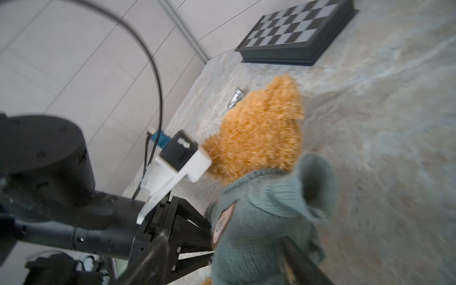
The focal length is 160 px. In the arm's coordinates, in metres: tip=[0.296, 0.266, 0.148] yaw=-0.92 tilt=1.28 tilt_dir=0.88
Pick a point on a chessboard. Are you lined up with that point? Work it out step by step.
Chessboard: at (292, 35)
Spot straight below the gripper: (292, 273)
Gap right in the picture ≈ 0.129 m
Gap up in the picture ≈ 0.358 m
Picture right, in the arm's axes = (cos(yaw), sin(yaw)) = (cos(-0.92), sin(-0.92)) = (0.606, -0.796)
Picture up, in the arm's axes = (-sin(yaw), cos(yaw)) = (0.796, 0.606)
Move = gap right * picture right + gap up * picture up = 0.129 * (0.606, -0.796) + 0.358 * (0.796, 0.606) = (0.363, 0.114) m
New position = tip + move = (0.296, 0.266) + (0.363, 0.114) = (0.659, 0.380) m
Length of the move = sqrt(0.363^2 + 0.114^2) = 0.380 m
Lined up (within 0.02 m)? 0.380 >= 0.02, so no
